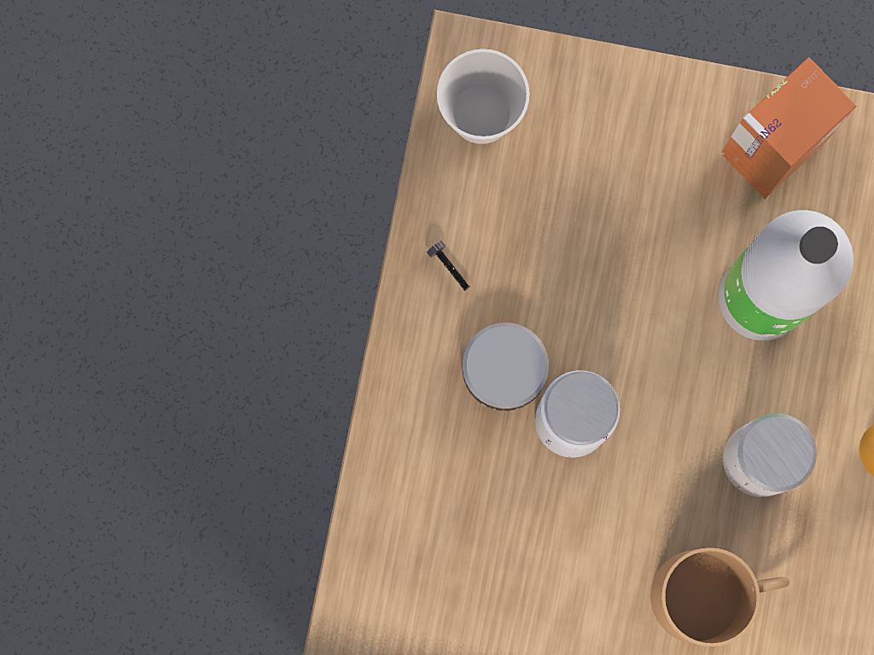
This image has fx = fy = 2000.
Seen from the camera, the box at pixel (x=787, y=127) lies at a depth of 6.1 ft.
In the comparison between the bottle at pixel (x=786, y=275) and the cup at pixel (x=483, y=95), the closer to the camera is the bottle.
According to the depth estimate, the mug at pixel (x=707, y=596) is 6.4 ft from the camera.
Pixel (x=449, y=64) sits 6.4 ft from the camera.
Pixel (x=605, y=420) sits 6.0 ft from the camera.
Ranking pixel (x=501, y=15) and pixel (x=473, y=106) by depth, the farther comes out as pixel (x=501, y=15).
